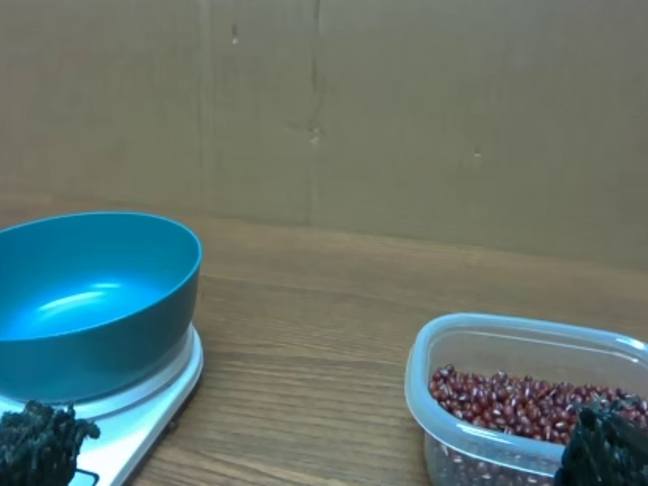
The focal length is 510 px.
Depth to the spot at (537, 250), please. Measure in centimeters.
I'd estimate 60.2 centimeters.

What is the Euclidean distance between the spot at (99, 130) and the spot at (537, 250), in centimeters?
It's about 58.5 centimeters.

Would you say the spot at (308, 347) is behind the spot at (341, 142), depth-wise, from the camera's view? Yes or no?
no

Can you tell how much farther the camera is from the spot at (192, 63) than from the spot at (525, 10), in centimeters?
10.3 centimeters farther.

The spot at (192, 63) is how far from the spot at (308, 347), in centimeters?
Roughly 39.0 centimeters.

Where along the depth axis is the spot at (475, 264), counting from the camera, in centimeters?
It's roughly 57.5 centimeters from the lens.

Not the pixel distance, the real one: how far is the spot at (475, 264) from the spot at (525, 10), in centimeters?
Somewhere around 27.1 centimeters.

depth from camera for the spot at (99, 130)
Measure in centimeters.
Depth: 68.0 centimeters.

